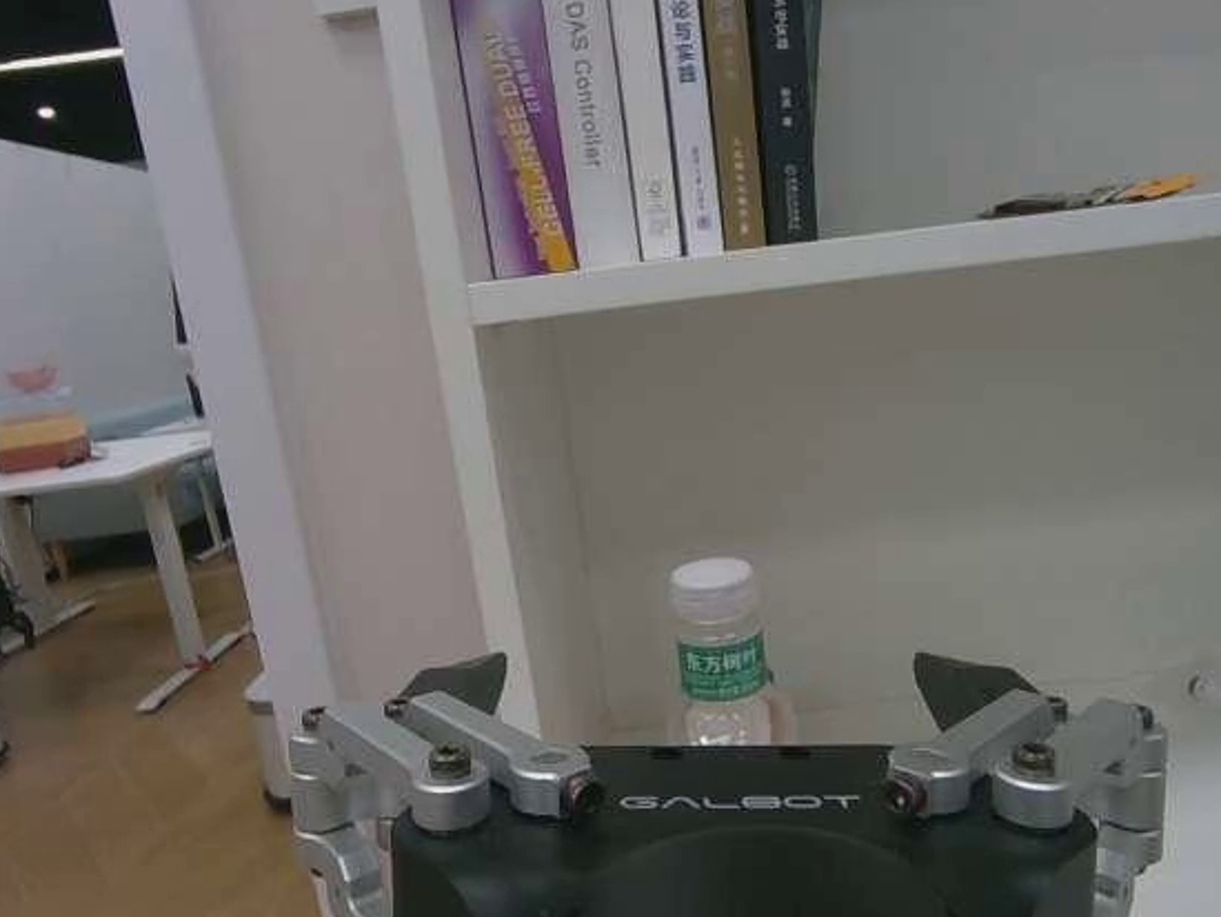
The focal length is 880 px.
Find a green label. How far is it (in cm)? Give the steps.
Pixel: (720, 673)
Opposite edges: (683, 676), (764, 662)
Size in pixels = sqrt((764 - 683)**2 + (676 - 662)**2) = 82 px
Actual size ~ 3.8 cm
Distance = focal length * actual size / size in pixels = 880 * 3.8 / 82 = 40.8 cm
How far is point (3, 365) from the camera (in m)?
3.80
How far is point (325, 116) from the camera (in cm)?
59.7
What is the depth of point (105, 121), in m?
4.69
